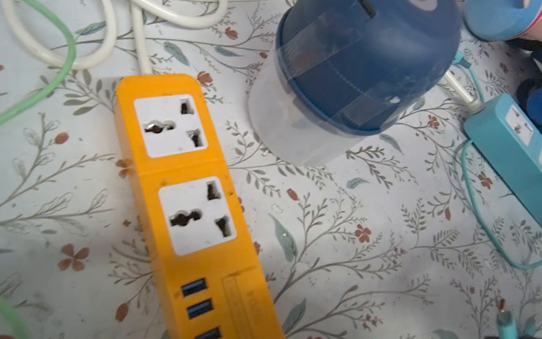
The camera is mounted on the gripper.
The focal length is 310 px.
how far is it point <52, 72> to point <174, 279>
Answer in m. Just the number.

0.139

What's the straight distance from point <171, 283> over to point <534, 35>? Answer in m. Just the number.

0.501

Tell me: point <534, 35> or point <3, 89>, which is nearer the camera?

point <3, 89>

